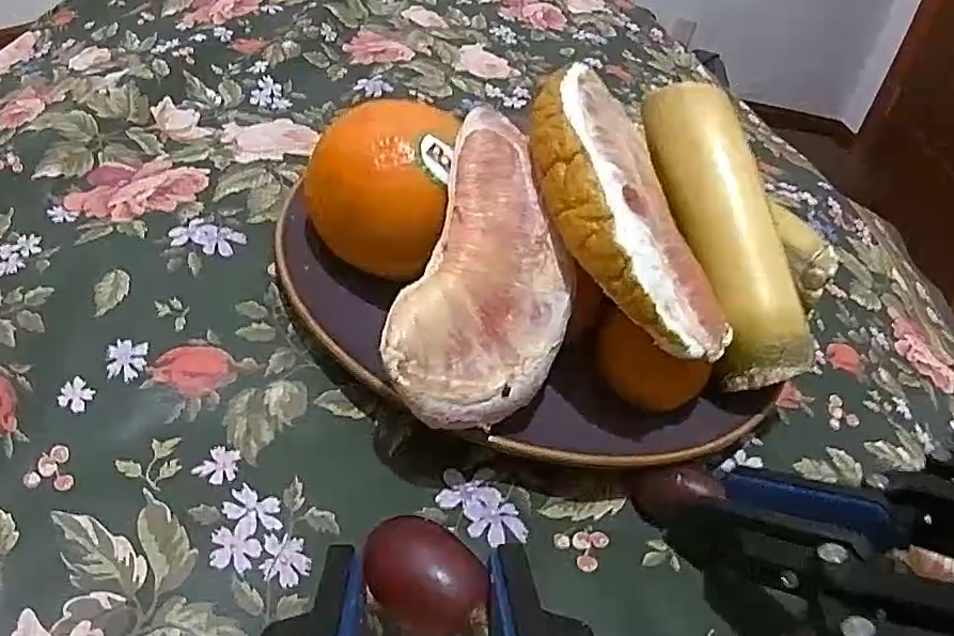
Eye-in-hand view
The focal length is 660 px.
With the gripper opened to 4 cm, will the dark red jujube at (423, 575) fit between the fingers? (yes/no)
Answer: Yes
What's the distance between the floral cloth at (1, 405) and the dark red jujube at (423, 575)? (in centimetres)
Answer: Close to 13.1 cm.
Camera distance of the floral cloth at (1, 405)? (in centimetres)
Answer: Close to 15.7 cm.
